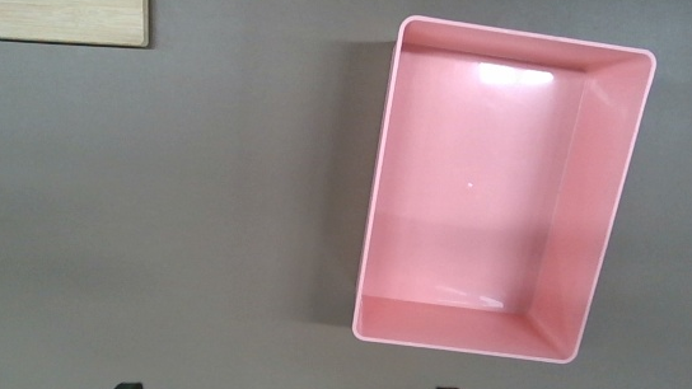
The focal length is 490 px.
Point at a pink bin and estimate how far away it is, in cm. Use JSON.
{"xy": [510, 126], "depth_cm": 55.6}
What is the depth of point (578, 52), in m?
0.482
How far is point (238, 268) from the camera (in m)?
0.595
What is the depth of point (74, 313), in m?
0.607
